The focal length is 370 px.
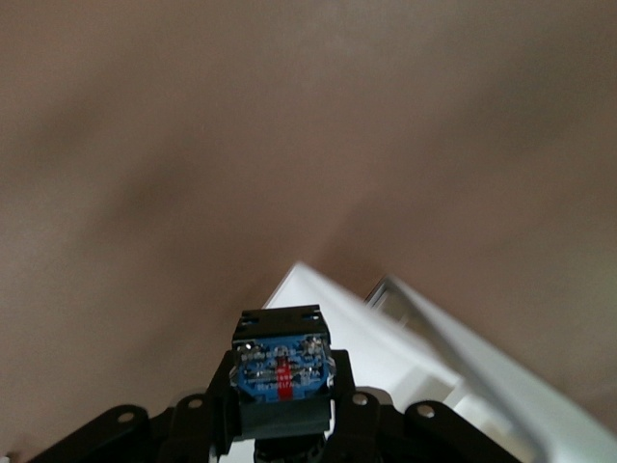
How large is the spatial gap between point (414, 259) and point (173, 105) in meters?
0.325

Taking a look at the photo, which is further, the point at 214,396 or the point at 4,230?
the point at 4,230

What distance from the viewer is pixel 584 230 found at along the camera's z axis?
47.3cm

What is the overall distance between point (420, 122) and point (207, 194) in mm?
251

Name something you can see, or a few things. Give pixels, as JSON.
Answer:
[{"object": "white drawer", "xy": [434, 351]}]

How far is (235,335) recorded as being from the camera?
0.131m

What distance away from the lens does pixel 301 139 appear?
41.0 centimetres

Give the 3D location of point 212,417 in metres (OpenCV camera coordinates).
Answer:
(-0.029, 0.054, 0.109)

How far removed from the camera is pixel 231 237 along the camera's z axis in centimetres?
42.7

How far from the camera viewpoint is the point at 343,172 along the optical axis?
1.388ft

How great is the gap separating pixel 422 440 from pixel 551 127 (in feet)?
1.498

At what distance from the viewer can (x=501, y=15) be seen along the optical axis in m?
0.399

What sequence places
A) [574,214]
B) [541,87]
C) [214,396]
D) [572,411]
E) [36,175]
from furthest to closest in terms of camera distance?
[572,411] → [574,214] → [541,87] → [36,175] → [214,396]

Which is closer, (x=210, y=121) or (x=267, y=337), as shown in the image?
(x=267, y=337)

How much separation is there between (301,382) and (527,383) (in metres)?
0.517

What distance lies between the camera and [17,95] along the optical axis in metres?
0.370

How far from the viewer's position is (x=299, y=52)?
0.388 m

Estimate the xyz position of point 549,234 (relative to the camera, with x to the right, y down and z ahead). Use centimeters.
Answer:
(30.2, 0.2, 46.9)
